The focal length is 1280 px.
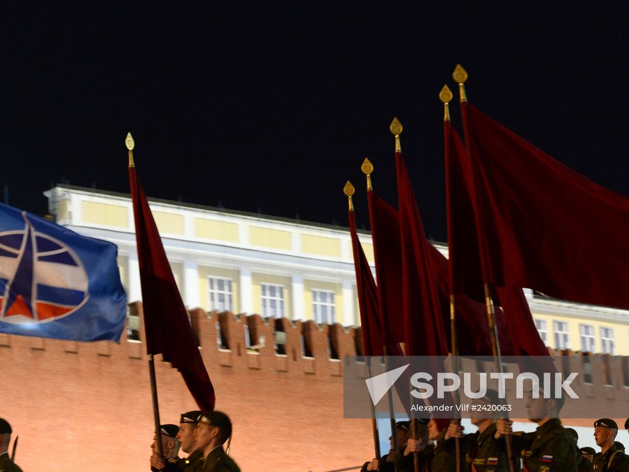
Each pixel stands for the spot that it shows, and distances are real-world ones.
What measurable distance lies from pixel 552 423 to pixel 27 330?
11.9 ft

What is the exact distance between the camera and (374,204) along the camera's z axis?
9758 millimetres

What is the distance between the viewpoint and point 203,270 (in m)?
24.2

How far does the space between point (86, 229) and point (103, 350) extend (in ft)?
18.4

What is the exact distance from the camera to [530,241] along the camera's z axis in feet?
23.6

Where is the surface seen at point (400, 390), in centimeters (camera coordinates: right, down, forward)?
(64, 116, 960)

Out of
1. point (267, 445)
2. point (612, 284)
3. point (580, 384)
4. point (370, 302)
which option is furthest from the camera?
point (580, 384)

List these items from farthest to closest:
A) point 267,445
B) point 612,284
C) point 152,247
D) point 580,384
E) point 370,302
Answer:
point 580,384 > point 267,445 > point 370,302 > point 152,247 > point 612,284

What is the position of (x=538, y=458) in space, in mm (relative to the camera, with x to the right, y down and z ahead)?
(1239, 1233, 7097)

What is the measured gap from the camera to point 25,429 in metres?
16.0

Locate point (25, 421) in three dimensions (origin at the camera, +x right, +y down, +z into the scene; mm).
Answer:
(-3621, 2319, 16061)

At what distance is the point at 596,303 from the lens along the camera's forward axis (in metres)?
7.08

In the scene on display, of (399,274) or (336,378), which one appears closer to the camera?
(399,274)

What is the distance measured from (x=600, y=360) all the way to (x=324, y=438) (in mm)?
6383

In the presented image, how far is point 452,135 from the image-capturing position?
7754 mm

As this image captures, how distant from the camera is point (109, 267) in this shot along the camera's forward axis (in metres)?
8.82

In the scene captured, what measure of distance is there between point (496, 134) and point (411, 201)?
1649 mm

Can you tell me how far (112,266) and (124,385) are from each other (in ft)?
28.3

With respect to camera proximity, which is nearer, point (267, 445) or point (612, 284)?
point (612, 284)

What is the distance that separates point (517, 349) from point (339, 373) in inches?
457

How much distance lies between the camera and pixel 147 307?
8.35m

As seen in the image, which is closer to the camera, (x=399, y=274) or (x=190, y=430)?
(x=190, y=430)

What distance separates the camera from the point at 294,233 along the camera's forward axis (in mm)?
25531
